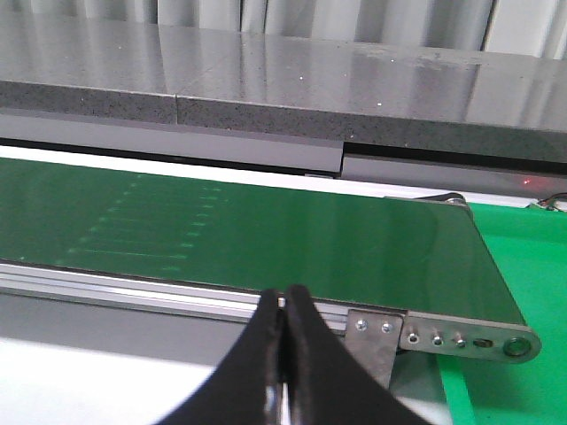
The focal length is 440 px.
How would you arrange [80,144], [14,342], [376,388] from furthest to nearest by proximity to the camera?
[80,144], [14,342], [376,388]

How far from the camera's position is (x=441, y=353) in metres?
0.27

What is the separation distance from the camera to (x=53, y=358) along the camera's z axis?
30.9 centimetres

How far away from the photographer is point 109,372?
11.88 inches

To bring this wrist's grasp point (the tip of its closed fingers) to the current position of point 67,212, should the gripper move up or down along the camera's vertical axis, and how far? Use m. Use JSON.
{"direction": "up", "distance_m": 0.024}

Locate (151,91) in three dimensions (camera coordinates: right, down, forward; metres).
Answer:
(-0.164, -0.141, 0.560)

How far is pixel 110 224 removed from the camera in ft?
1.10

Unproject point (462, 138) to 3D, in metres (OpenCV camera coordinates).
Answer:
(0.225, -0.079, 0.541)

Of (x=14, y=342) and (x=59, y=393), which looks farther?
(x=14, y=342)

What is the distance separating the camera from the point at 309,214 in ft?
1.20

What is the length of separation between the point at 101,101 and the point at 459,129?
17.75 inches

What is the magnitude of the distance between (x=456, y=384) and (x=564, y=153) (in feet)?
1.29

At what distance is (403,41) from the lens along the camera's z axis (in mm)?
1089

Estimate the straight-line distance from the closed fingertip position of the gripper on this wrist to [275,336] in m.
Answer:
0.03

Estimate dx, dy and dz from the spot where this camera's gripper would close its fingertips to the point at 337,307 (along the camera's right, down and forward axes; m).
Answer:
(0.033, 0.034, 0.158)

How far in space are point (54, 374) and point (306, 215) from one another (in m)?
0.21

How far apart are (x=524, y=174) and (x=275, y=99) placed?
0.34m

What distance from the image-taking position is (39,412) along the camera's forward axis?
0.27 meters

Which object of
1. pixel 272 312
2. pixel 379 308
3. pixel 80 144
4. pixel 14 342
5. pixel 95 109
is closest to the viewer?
pixel 272 312

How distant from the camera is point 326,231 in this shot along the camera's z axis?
34.5 cm

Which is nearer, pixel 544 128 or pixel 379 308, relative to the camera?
pixel 379 308

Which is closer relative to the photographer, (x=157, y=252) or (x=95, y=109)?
(x=157, y=252)

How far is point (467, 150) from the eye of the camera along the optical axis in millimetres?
547

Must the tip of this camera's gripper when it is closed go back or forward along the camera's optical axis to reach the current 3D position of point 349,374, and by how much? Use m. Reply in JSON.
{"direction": "back", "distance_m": 0.043}

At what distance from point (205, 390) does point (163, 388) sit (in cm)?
25.2

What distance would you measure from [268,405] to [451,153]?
0.57 metres

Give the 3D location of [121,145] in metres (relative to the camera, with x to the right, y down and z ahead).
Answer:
(-0.219, -0.078, 0.605)
